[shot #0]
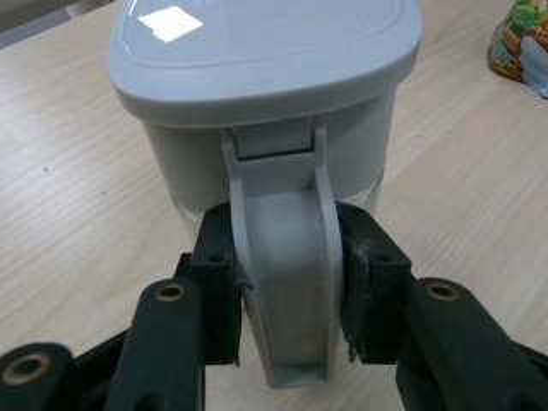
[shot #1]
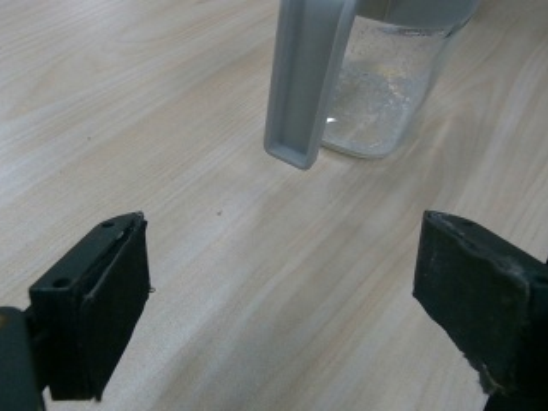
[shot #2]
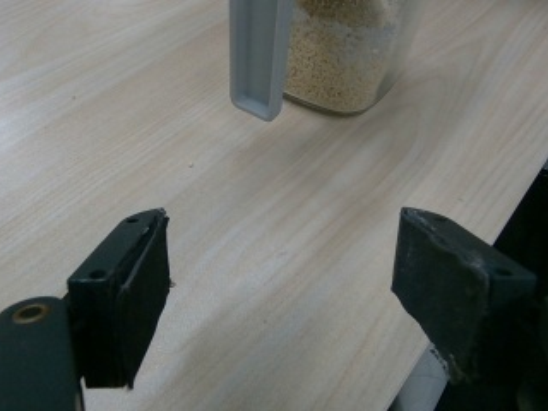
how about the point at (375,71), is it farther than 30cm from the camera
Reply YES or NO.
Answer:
NO
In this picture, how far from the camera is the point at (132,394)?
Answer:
11.6cm
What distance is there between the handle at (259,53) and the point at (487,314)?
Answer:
11.1cm
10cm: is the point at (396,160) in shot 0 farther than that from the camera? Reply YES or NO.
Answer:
YES
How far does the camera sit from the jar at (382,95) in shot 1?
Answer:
15.9cm
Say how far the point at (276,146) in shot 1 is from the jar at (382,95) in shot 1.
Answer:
5.1cm
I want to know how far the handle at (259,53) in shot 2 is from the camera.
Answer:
13.7cm
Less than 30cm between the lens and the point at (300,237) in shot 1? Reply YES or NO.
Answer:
YES
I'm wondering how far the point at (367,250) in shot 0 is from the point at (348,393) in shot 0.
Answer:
8.8cm
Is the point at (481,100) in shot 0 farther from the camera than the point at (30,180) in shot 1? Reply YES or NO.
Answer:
YES
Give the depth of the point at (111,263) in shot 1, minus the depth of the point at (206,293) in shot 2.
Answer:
-6.1cm
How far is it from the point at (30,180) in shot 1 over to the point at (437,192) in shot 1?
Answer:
19.0cm
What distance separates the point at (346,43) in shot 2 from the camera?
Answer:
15.6cm
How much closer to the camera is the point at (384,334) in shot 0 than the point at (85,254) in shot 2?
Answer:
6.5cm
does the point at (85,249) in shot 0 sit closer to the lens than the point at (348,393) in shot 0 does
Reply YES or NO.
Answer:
NO
